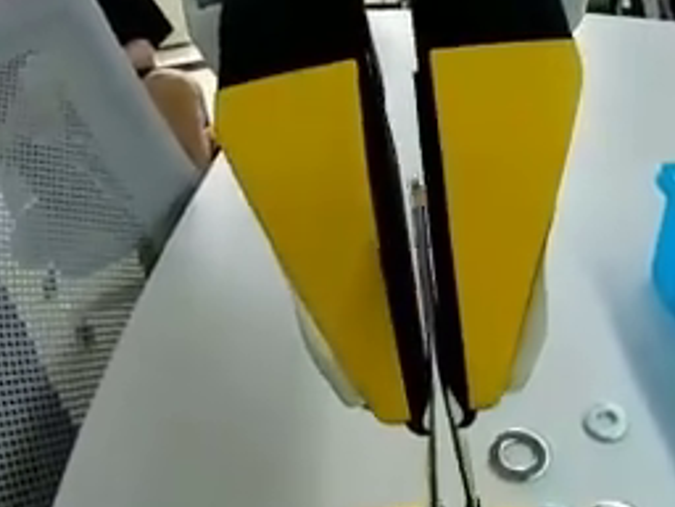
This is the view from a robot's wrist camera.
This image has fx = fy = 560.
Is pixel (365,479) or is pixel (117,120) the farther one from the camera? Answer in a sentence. Between pixel (117,120) and pixel (365,479), the one that lies farther from the camera is pixel (117,120).
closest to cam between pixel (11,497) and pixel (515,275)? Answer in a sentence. Between pixel (11,497) and pixel (515,275), the one closer to the camera is pixel (515,275).
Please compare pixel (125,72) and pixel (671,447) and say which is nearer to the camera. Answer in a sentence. Measured from the camera, the closer of pixel (125,72) and pixel (671,447) is pixel (671,447).
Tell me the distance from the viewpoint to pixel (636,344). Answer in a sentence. The camera sees pixel (636,344) at a depth of 188 millimetres.
